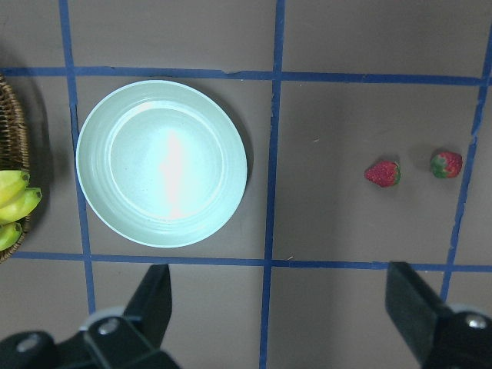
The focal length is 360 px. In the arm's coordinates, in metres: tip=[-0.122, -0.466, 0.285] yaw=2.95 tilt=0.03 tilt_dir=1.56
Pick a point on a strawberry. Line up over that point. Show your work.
Strawberry: at (385, 173)
Spot straight below the gripper: (265, 159)
Error right in the picture ≈ 0.137 m
Error up in the picture ≈ -0.013 m
Picture right, in the arm's axes = (cos(yaw), sin(yaw)) = (cos(2.95), sin(2.95)) = (-0.982, 0.190)
Picture up, in the arm's axes = (-sin(yaw), cos(yaw)) = (-0.190, -0.982)
Move = error right × picture right + error up × picture up = 0.137 × (-0.982, 0.190) + (-0.013) × (-0.190, -0.982) = (-0.132, 0.039) m
New position = tip + move = (-0.122, -0.466) + (-0.132, 0.039) = (-0.254, -0.427) m
Length of the move = √((-0.132)² + 0.039²) = 0.138 m
Already lined up (within 0.02 m)? 0.138 ≥ 0.02, so no
